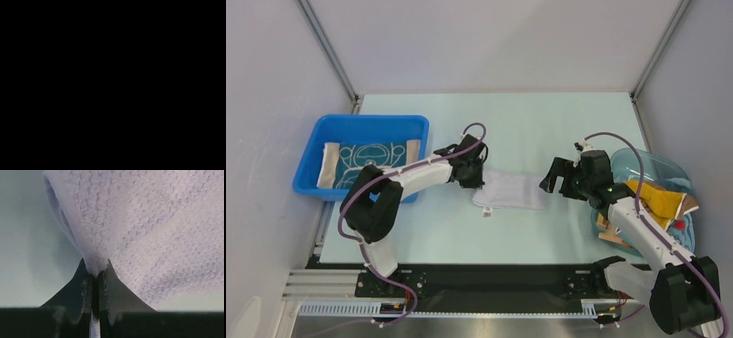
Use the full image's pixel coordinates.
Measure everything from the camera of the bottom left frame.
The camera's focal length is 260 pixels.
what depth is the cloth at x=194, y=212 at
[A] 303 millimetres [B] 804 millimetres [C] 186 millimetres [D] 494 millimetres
C
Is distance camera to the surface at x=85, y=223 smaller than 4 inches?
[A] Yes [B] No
B
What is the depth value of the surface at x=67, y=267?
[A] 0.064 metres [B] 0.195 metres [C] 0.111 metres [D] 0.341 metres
B
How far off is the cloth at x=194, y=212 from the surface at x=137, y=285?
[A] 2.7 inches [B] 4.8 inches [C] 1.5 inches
A
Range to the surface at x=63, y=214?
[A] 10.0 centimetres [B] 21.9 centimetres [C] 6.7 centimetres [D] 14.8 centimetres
D
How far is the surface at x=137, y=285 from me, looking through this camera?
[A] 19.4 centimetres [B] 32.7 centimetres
A
